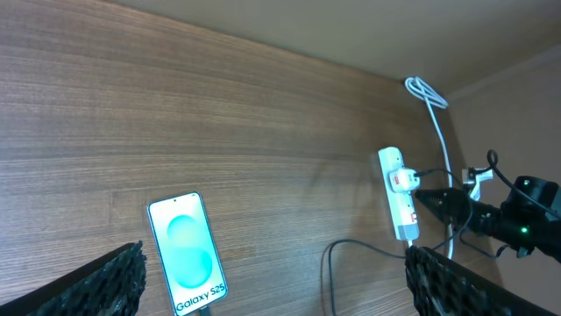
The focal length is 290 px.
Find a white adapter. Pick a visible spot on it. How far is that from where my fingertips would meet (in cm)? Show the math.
Where the fingertips would meet: pixel (278, 259), depth ≈ 9.5 cm
White adapter: pixel (401, 181), depth ≈ 58.9 cm
Forward = object depth − fingertip depth = 58.9 − 9.5 = 49.4 cm
Right of the fingertips ≈ 25.2 cm
Down from the fingertips ≈ 1.3 cm
Distance = √(forward² + right² + down²) = √(49.4² + 25.2² + 1.3²) = 55.5 cm
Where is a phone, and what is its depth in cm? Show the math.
Location: (194, 273)
Opposite edges: (161, 260), (215, 245)
Span in pixels = √((215 − 161)² + (260 − 245)²) = 56 px
Physical span ≈ 6.9 cm
Depth = focal length × physical span / span in pixels = 290 × 6.9 / 56 = 35.7 cm
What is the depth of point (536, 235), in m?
0.450
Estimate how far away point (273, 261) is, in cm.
43.8
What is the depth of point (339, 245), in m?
0.516
